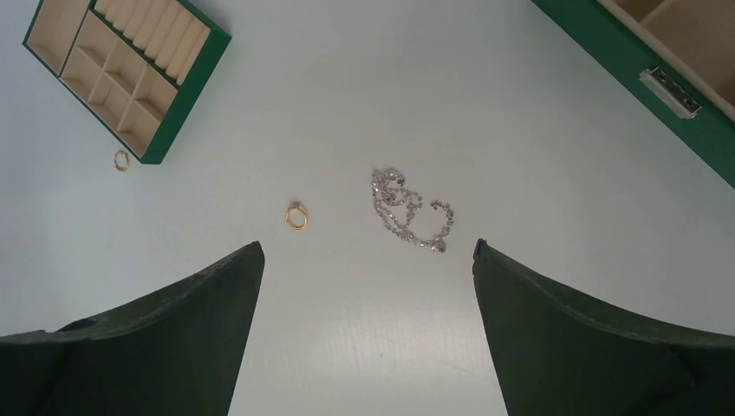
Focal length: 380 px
<question>Work out how far the spot at (351,390) is from the camera's viewpoint. Roughly is fine.</question>
<answer>About 0.35 metres</answer>
<question>Is it more than 0.09 metres from the camera to the spot at (686,88)? (Y/N)</question>
<answer>Y</answer>
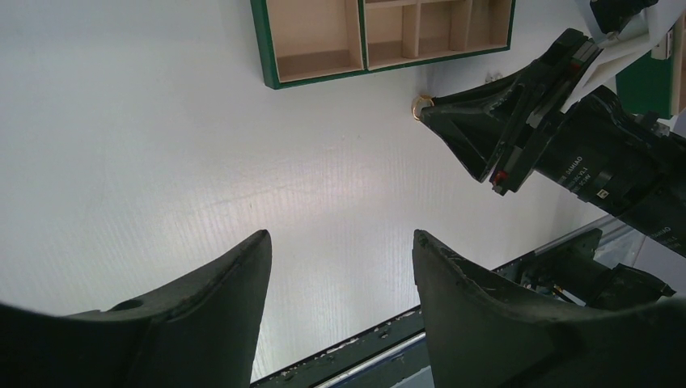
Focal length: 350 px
<question>Work out how far the spot at (344,303) is from the camera's viewpoint. Roughly is fine.</question>
<answer>About 0.36 metres</answer>
<question>Is it more than 0.09 metres from the camera to the spot at (8,265)? (Y/N)</question>
<answer>Y</answer>
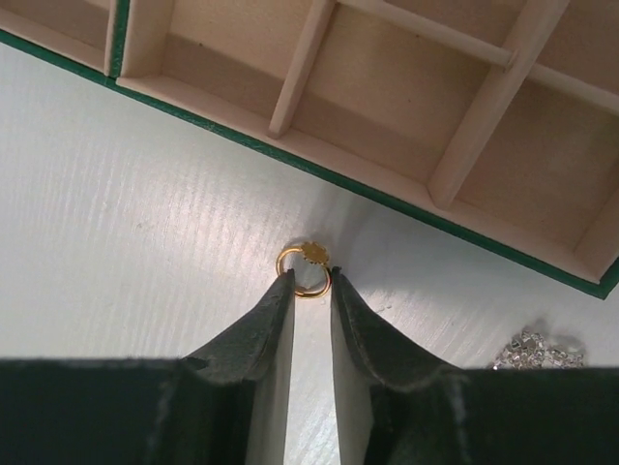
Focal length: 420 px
<question>Work out how far the spot at (568,440) is from the camera's viewpoint. Roughly is fine.</question>
<answer>About 0.03 metres</answer>
<question>Is it more than 0.1 metres from the camera to the spot at (144,194)? (Y/N)</question>
<answer>Y</answer>
